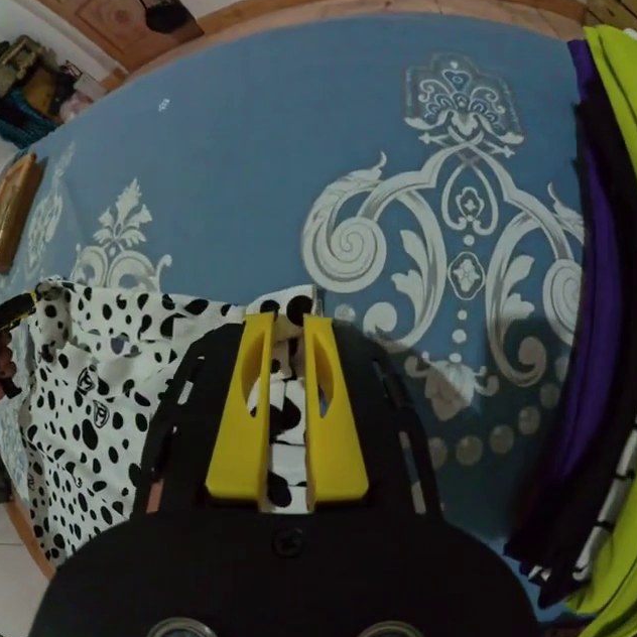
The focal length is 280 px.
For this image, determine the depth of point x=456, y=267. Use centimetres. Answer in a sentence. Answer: Seen from the camera, point x=456, y=267 lies at a depth of 18.3 centimetres.
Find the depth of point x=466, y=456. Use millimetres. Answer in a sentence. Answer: Seen from the camera, point x=466, y=456 lies at a depth of 162 millimetres.
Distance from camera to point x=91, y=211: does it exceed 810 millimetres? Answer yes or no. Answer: no
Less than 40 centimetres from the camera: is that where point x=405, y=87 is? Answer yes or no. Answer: yes
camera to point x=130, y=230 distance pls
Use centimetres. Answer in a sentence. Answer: The range from the camera to point x=130, y=230 is 29.2 centimetres.
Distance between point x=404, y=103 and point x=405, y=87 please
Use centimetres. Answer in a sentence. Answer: Measured in 3D, the distance from point x=404, y=103 to point x=405, y=87 is 2.4 centimetres.
